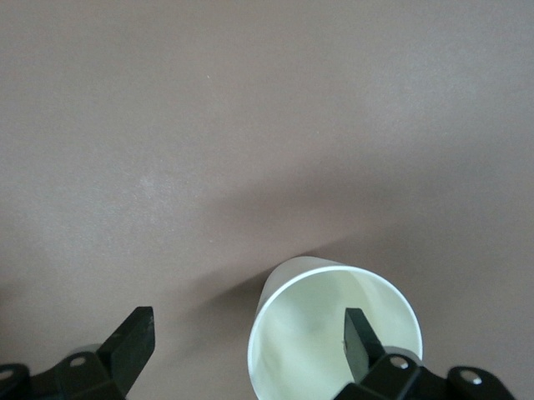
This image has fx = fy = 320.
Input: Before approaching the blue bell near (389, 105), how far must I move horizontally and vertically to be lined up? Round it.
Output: The camera can't see the blue bell from here.
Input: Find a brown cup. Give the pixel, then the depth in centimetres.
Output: I'd need a view that shows the brown cup, and this one doesn't.
